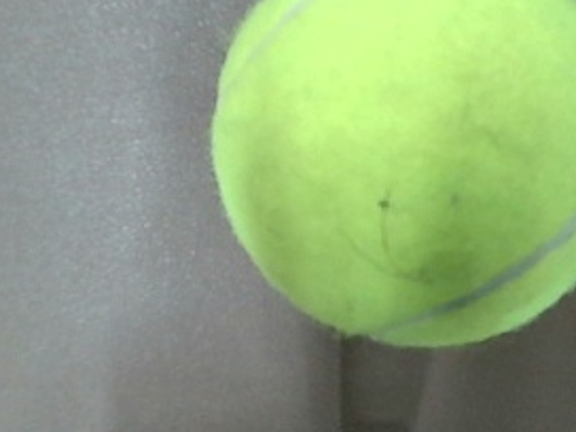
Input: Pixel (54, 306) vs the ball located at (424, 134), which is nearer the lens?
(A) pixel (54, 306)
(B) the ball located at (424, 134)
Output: (B) the ball located at (424, 134)
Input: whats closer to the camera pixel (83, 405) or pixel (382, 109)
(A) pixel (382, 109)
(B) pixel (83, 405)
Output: (A) pixel (382, 109)
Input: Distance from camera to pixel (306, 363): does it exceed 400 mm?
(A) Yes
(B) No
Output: (B) No
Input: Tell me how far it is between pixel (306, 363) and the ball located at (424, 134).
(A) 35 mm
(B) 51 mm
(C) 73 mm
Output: (C) 73 mm
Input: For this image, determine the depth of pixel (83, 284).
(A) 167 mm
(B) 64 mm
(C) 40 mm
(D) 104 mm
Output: (A) 167 mm
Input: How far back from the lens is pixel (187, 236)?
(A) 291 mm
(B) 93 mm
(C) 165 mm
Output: (C) 165 mm
